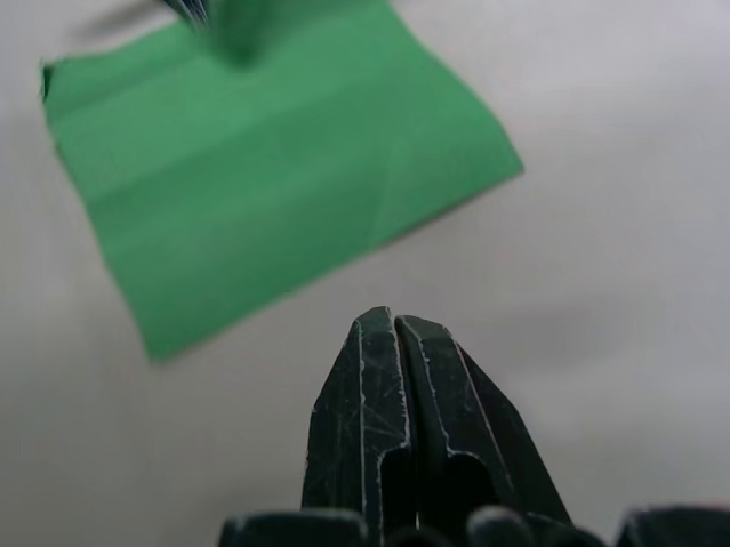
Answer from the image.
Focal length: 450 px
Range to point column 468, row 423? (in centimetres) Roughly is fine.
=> around 6 centimetres
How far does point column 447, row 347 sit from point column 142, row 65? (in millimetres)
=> around 155 millimetres
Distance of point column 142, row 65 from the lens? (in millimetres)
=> around 160 millimetres
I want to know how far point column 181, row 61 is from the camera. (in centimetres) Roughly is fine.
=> around 16 centimetres
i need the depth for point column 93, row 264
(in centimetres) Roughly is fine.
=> around 13 centimetres
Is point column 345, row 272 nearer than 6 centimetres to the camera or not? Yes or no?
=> no
